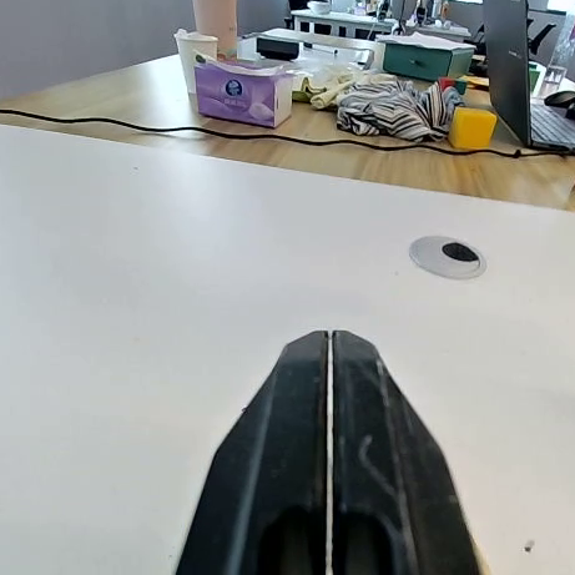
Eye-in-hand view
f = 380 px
From the image, the width of the yellow block at pixel 474,125 is estimated at 6 cm.
In the real scene, the tissue box at pixel 232,91 and the striped cloth at pixel 388,107 are separated by 24 cm, point to point.
Between the tissue box at pixel 232,91 and the laptop at pixel 540,126, the more distant from the lens is the laptop.
